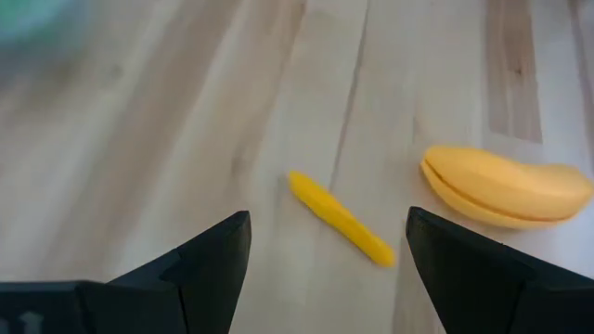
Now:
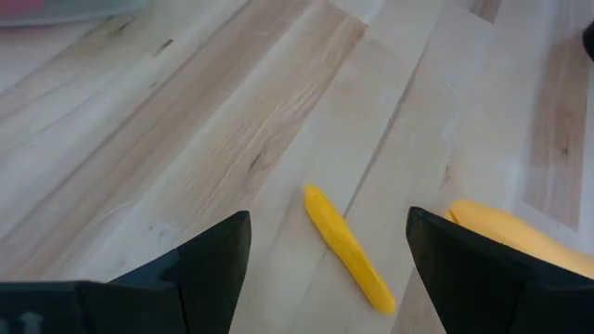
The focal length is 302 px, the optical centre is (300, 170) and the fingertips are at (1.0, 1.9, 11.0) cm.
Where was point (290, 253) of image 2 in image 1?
[289, 234]
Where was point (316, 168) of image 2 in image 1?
[293, 153]
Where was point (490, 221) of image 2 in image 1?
[465, 163]
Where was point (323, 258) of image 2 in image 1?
[320, 231]
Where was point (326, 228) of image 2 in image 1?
[317, 206]
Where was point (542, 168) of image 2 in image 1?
[500, 94]
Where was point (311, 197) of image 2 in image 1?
[297, 182]
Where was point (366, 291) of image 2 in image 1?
[365, 251]
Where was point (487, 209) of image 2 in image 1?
[460, 151]
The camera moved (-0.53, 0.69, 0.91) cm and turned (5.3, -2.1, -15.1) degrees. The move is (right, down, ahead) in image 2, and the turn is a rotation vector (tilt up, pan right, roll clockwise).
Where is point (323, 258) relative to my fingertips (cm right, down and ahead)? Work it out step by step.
Match in image 1: (320, 231)
Lens distortion: small
With the camera's turn undone = (320, 231) rotated by (-5.3, 2.1, 15.1) degrees = (311, 265)
Disparity in x = 311 − 323 = -12 px
Pixels from centre = 311 − 300 = 11 px
Depth = (focal length × move right − pixels from centre × move ahead) ÷ disparity = (302 × (-0.53) − 11 × 0.91) ÷ (-12) = (-160.06 − 10.01) ÷ (-12) = -170.07 ÷ (-12) = 14.2 cm
Right of the camera = (x − centre x) × depth ÷ focal length = (323 − 300) × 14.2 ÷ 302 = 1.1 cm
Down from the camera = (y − centre y) × depth ÷ focal length = (258 − 170) × 14.2 ÷ 302 = 4.1 cm
Offset = (right, down, depth) − fingertips = (1.1, 4.1, 14.2) − (1.0, 1.9, 11.0) = (0.1, 2.2, 3.2) cm
Would closing now pinch that exact spot? no
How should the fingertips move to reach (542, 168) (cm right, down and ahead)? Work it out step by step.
Match in image 1: (500, 94)
Lens distortion: small
With the camera's turn undone = (500, 94) rotated by (-5.3, 2.1, 15.1) degrees = (524, 178)
Disparity in x = 524 − 542 = -18 px
Pixels from centre = 524 − 300 = 224 px
Depth = (focal length × move right − pixels from centre × move ahead) ÷ disparity = (302 × (-0.53) − 224 × 0.91) ÷ (-18) = (-160.06 − 203.84) ÷ (-18) = -363.9 ÷ (-18) = 20.2 cm
Right of the camera ≈ 16.5 cm
Down from the camera ≈ -0.1 cm
Offset = (right, down, depth) − fingertips = (16.5, -0.1, 20.2) − (1.0, 1.9, 11.0) = (15.5, -2.0, 9.2) cm
Would closing now pinch that exact spot? no
